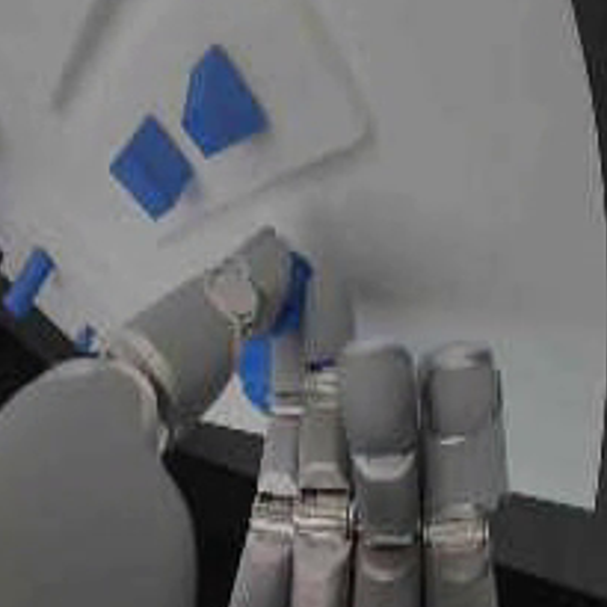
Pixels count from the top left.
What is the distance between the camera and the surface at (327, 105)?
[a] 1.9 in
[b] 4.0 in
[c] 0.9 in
b
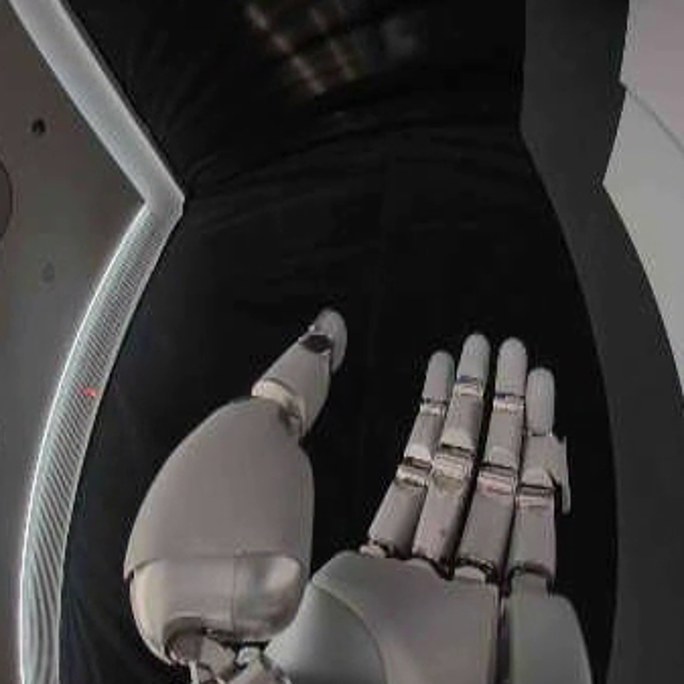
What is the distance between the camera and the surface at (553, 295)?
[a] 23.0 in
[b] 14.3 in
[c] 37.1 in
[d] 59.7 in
a
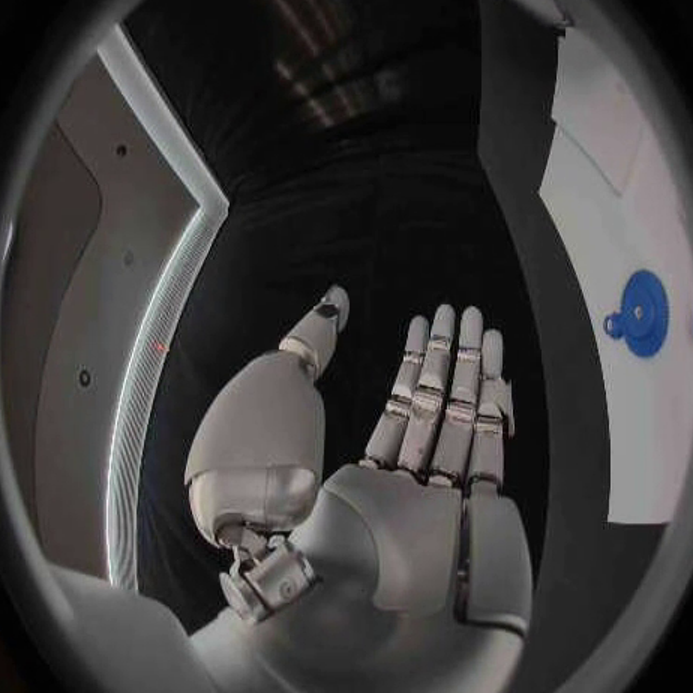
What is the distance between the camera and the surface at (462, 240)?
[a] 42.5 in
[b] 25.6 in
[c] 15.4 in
b
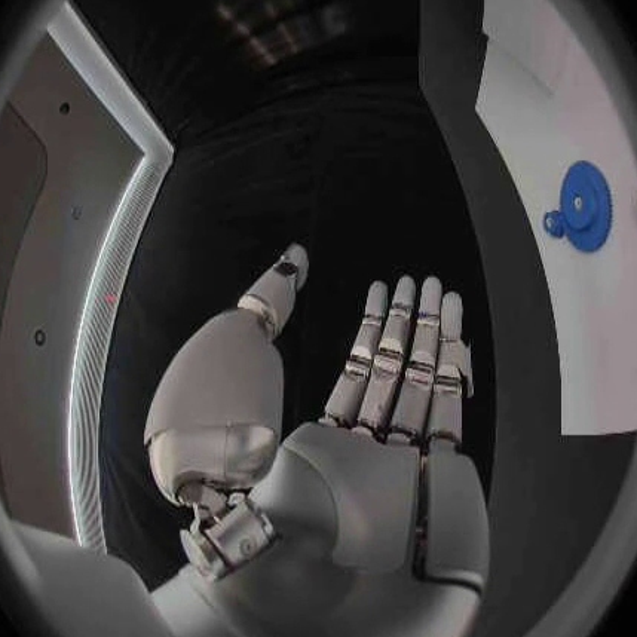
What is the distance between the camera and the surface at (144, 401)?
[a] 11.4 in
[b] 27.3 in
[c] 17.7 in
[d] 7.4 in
b
